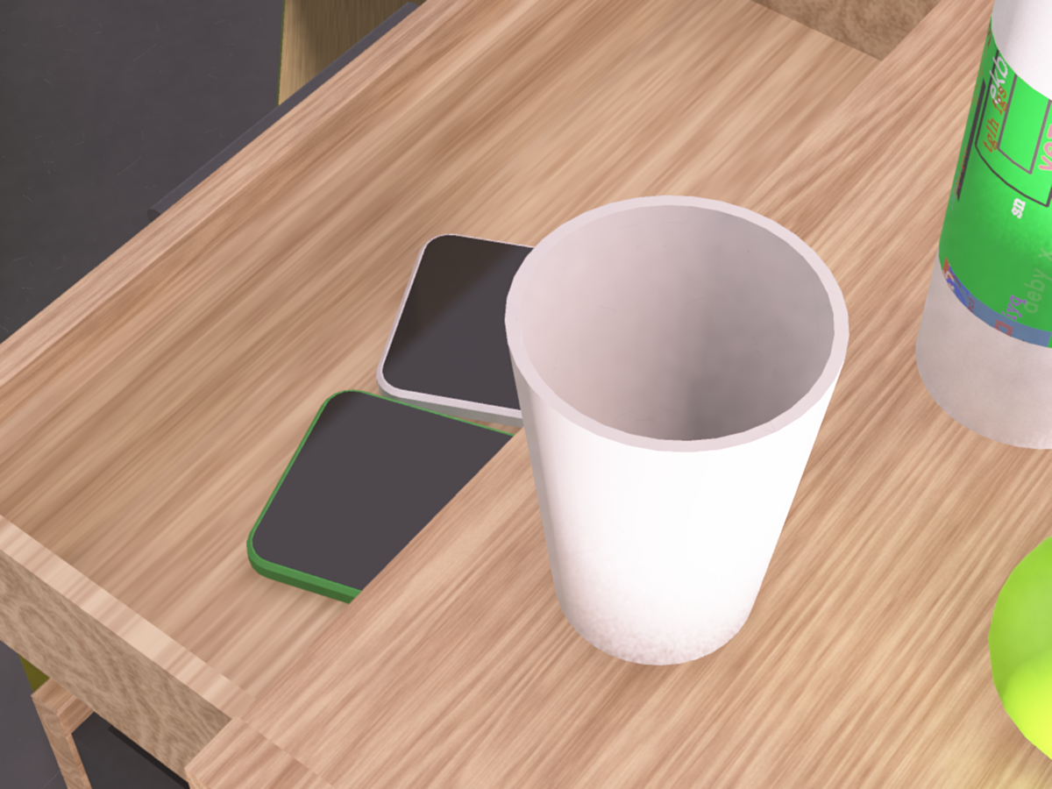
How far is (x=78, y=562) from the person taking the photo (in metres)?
0.604

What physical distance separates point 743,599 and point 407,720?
0.085m

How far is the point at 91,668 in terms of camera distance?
547 mm

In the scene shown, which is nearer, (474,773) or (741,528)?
(741,528)

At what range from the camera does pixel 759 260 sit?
428mm

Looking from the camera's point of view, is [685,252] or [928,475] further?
[928,475]

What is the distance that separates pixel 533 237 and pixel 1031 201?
27.3cm

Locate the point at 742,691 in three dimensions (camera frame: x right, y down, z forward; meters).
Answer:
(0.052, 0.071, 0.461)

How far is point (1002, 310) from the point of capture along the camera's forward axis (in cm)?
47.4

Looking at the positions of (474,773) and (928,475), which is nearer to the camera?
(474,773)

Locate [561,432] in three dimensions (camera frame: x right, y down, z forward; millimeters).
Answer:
(7, 8, 395)

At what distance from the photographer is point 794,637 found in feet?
1.543

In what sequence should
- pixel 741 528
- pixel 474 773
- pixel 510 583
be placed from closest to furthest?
1. pixel 741 528
2. pixel 474 773
3. pixel 510 583

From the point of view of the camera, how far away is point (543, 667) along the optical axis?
46.5cm

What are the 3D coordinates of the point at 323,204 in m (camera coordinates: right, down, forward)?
(-0.066, -0.062, 0.627)

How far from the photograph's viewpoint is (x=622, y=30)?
0.741m

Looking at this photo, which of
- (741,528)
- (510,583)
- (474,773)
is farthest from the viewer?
(510,583)

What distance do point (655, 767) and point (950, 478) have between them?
0.380 feet

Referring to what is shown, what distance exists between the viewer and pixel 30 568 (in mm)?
526

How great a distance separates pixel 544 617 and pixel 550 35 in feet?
0.945

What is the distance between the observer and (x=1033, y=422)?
498 millimetres

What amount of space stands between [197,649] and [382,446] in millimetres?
89

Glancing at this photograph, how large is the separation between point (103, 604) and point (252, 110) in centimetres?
218.7
